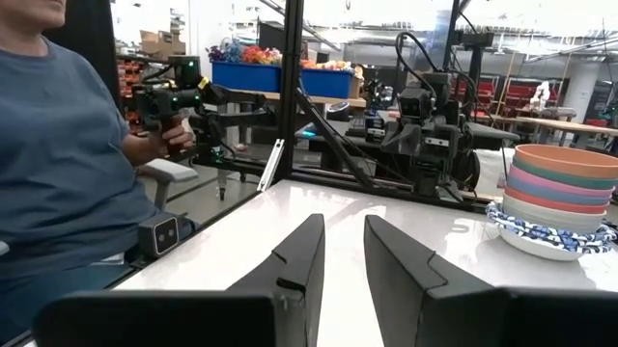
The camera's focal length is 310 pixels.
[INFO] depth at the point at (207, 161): 0.85 meters
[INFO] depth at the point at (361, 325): 0.34 meters
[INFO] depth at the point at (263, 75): 1.94 meters
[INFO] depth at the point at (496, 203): 0.61 meters
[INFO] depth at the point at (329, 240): 0.51 meters
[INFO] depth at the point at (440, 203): 0.69 meters
